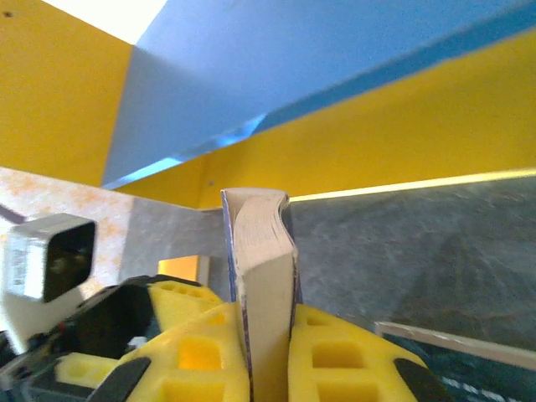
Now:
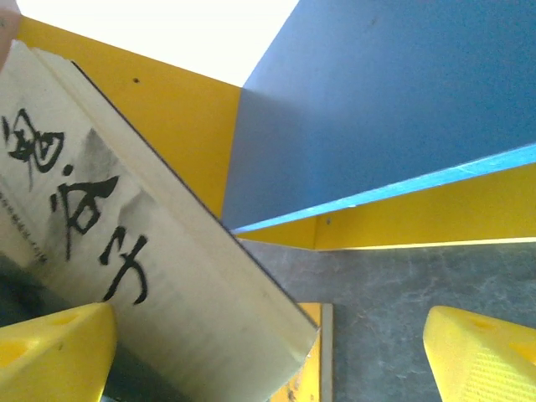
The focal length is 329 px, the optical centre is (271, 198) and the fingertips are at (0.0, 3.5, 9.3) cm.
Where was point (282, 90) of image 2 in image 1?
[167, 51]
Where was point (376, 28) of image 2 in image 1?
[238, 9]
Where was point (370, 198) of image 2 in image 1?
[220, 144]
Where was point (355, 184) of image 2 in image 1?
[211, 132]
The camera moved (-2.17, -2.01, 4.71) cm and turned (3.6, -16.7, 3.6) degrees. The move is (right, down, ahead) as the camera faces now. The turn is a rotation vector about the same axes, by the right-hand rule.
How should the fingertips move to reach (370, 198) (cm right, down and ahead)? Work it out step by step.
Same point in image 1: (220, 144)
Lens distortion: small
Corrected for the turn = (220, 144) rotated by (-3.6, 16.7, -3.6) degrees = (314, 166)
Disparity in x = 314 - 370 = -56 px
Pixels from centre = 314 - 271 = 43 px
Depth = (focal length * move right - pixels from centre * move ahead) / disparity = (329 * (-2.17) - 43 * 4.71) / (-56) = (-713.93 - 202.53) / (-56) = -916.46 / (-56) = 16.4 cm
Right of the camera = (x - centre x) * depth / focal length = (370 - 271) * 16.4 / 329 = 4.9 cm
Down from the camera = (y - centre y) * depth / focal length = (198 - 198) * 16.4 / 329 = 0.0 cm
From the fingertips = (right, down, depth) - fingertips = (4.9, 0.0, 16.4) - (0.0, 3.5, 9.3) = (4.9, -3.5, 7.1) cm
Between the fingers? no
